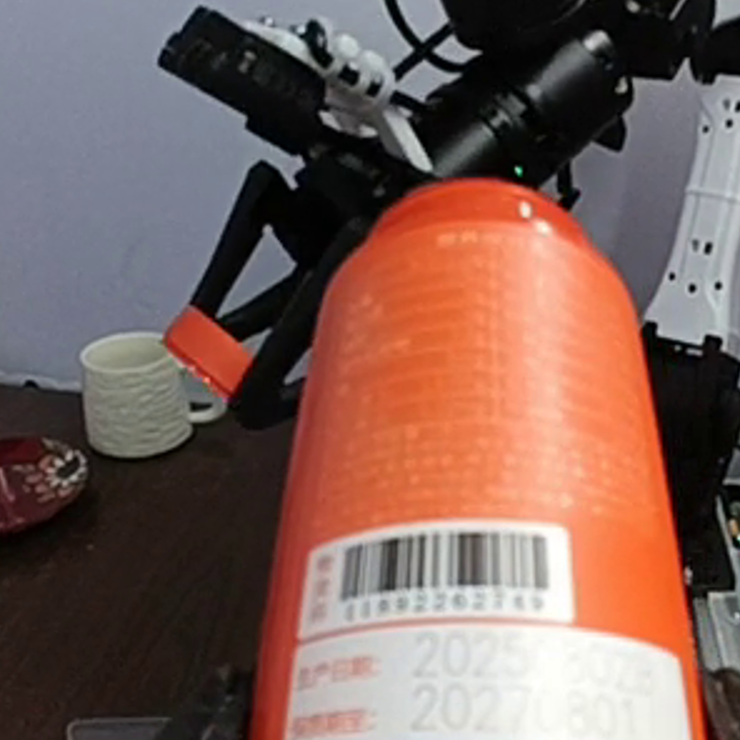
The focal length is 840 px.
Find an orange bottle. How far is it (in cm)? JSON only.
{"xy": [478, 683], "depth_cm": 6.8}
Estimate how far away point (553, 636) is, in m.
0.073
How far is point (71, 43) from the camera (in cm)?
77.7
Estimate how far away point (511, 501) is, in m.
0.083
